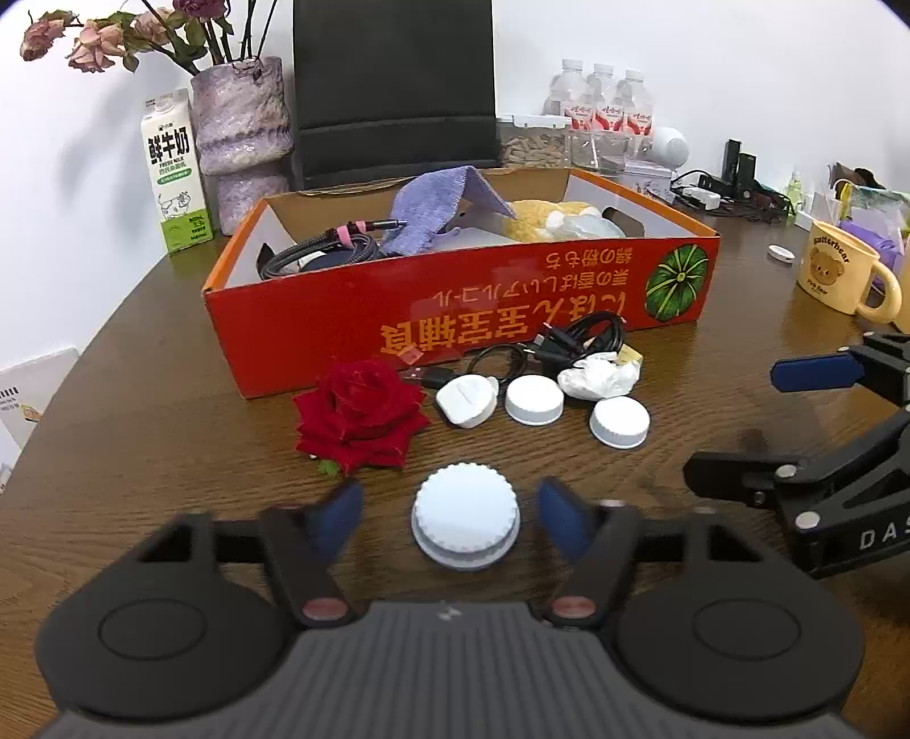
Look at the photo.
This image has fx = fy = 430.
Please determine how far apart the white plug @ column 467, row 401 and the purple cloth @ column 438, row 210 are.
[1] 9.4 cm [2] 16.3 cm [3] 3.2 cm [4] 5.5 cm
2

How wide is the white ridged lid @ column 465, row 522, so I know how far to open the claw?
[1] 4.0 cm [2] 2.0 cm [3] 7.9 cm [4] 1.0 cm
1

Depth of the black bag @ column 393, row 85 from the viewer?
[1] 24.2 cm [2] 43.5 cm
2

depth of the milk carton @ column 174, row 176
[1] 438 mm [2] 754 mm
1

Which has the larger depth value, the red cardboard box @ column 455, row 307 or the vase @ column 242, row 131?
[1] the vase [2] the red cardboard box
1

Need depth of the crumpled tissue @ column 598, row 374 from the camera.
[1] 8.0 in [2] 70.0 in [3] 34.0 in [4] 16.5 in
1

